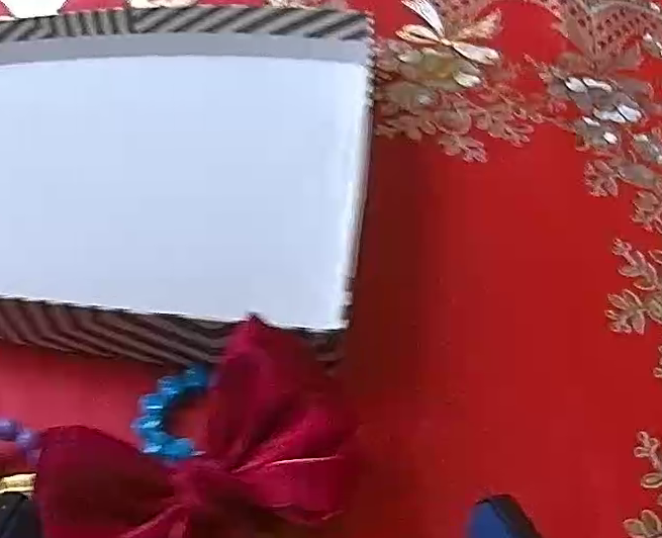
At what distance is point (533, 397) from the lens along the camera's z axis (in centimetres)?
22.7

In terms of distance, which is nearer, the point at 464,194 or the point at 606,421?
the point at 606,421

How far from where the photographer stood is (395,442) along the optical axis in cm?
21.4

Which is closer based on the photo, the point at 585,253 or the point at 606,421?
the point at 606,421

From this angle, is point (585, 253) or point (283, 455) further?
point (585, 253)

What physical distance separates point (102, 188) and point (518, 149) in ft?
0.709

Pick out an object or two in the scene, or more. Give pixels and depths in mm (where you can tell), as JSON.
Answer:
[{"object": "dark red bow", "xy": [209, 501], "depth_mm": 168}, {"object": "red tablecloth", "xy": [543, 329], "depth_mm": 247}, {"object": "striped tray", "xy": [58, 25], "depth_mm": 355}, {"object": "blue bead bracelet", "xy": [169, 420]}]

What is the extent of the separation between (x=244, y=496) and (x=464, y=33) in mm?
340

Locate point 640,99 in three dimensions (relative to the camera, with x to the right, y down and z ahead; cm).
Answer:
(20.3, -11.3, 36.2)

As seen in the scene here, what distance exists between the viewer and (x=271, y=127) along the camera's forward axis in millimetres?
322

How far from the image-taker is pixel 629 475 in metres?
0.206

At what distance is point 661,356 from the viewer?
24.0 cm

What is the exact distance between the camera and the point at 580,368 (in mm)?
236

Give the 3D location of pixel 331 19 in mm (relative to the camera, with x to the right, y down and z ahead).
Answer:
(3, -146, 345)

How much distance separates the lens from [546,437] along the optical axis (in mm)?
216

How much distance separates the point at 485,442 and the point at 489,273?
3.11 inches

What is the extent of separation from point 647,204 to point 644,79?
0.432 feet

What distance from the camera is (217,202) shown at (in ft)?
0.936
